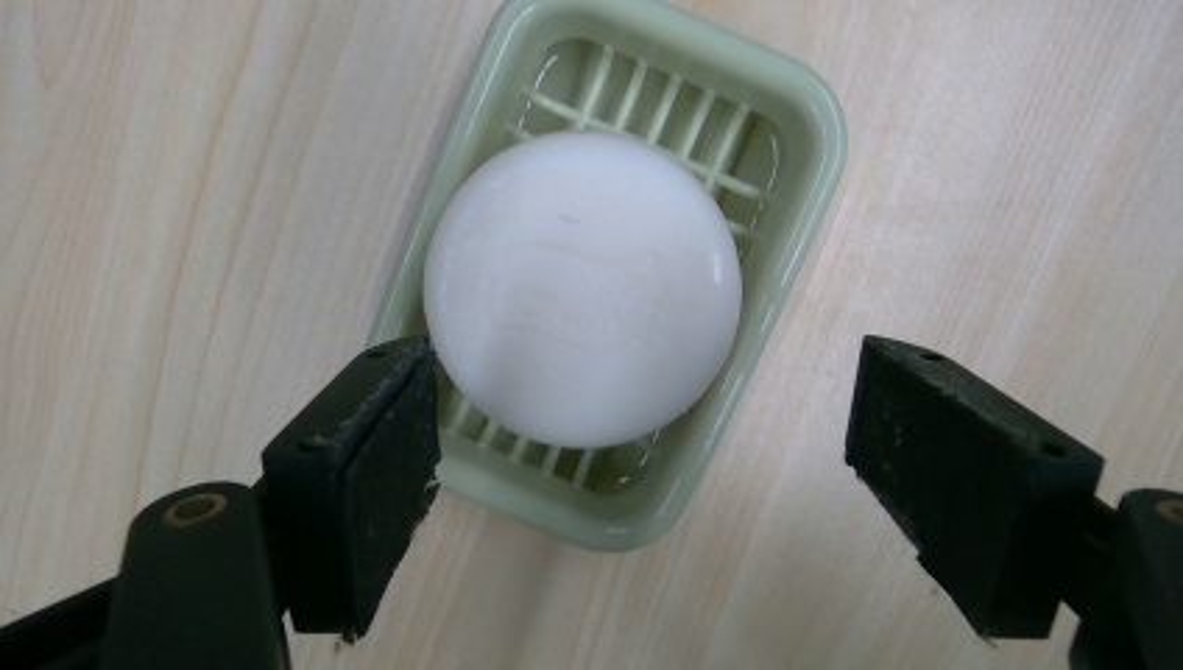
- Assess: is the white ball at (581, 283) narrow enough for a finger spread of 3.6 cm? (Y/N)
= N
- Taking the white ball at (581, 283) as the starting point, is the pale green tray at (615, 65) up or down in the frame?
= up
